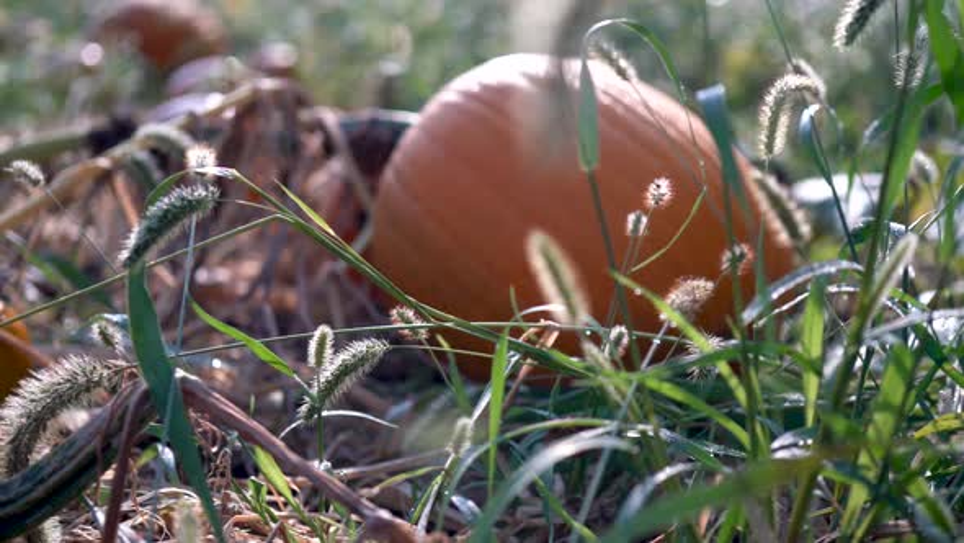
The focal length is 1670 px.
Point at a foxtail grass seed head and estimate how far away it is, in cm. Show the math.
Location: (167, 219)
Opposite edges: (120, 257), (213, 185)
Apparent size = sqrt((213 - 120)**2 + (257 - 185)**2) = 118 px
Physical size ~ 5.5 cm
Depth = focal length * physical size / apparent size = 1670 * 5.5 / 118 = 77.8 cm
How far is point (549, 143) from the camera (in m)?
0.604
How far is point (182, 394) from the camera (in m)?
0.808
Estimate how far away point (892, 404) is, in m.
0.779
